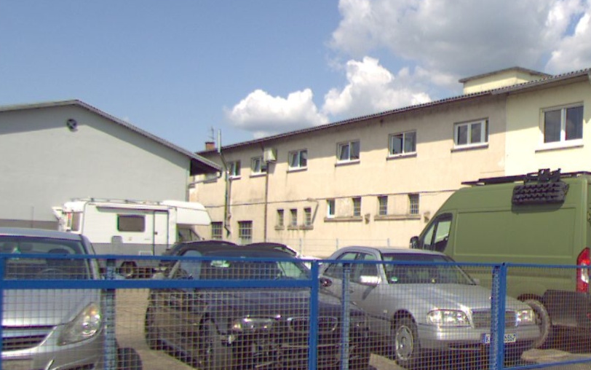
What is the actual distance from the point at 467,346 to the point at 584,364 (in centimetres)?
246

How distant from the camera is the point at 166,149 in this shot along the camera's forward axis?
118 ft

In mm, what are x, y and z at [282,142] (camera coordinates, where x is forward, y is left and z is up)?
(40280, 527, 2189)

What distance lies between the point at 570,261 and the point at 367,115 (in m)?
23.3

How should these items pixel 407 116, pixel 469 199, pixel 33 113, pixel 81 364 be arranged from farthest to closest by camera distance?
pixel 33 113, pixel 407 116, pixel 469 199, pixel 81 364

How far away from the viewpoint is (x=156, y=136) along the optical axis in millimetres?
35579

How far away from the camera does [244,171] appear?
44.1 m

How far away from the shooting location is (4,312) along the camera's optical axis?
575 centimetres

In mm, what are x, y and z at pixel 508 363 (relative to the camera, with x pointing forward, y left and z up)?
(7439, -2293, -1851)

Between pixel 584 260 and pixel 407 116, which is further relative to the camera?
pixel 407 116

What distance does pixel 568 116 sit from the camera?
2740 cm

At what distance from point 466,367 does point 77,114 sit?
1125 inches

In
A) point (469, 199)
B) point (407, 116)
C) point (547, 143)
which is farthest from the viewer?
point (407, 116)

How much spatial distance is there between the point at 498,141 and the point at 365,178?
8.38 m

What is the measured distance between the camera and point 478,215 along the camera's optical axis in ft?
37.9

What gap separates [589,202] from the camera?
9598 mm

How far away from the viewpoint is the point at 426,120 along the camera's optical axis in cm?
3006

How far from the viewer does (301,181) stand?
38.4m

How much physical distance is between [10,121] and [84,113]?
292 cm

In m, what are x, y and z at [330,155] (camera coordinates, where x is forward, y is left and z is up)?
(36.27, -1.78, 1.40)

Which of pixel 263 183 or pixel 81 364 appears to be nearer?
pixel 81 364

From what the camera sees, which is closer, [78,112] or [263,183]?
[78,112]

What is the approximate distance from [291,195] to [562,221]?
29.5 metres
